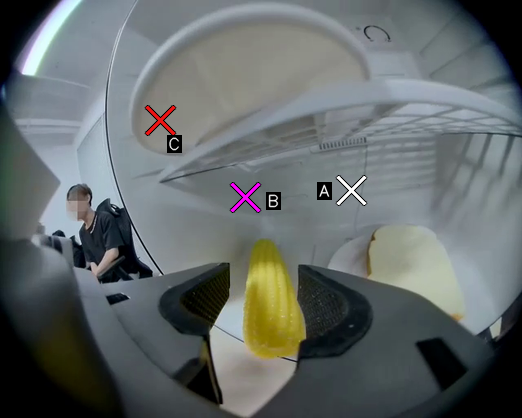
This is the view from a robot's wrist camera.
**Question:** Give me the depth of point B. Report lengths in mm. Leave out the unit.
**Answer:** 207

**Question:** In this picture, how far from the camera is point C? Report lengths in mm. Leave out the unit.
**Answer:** 86

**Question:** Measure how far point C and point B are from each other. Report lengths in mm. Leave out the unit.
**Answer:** 158

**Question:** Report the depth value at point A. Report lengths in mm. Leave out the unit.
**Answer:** 166

